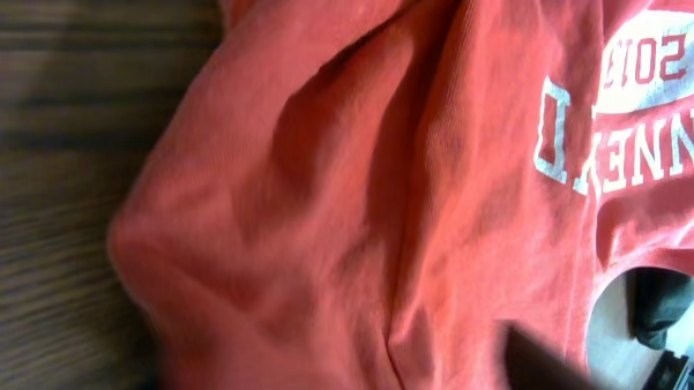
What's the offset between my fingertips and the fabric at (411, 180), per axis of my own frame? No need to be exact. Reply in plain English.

The hand-frame displacement from the fingertips to the fabric at (411, 180) is 1 cm to the right, 3 cm up and 5 cm forward.

